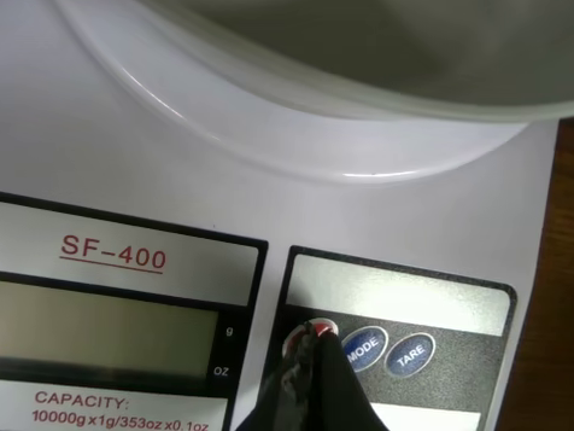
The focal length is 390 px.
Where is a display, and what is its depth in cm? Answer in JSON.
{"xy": [53, 326], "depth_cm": 9.0}
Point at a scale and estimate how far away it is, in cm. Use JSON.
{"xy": [150, 244], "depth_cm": 9.2}
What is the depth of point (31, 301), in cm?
8.8
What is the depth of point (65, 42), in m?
0.08
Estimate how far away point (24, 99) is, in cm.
8.4
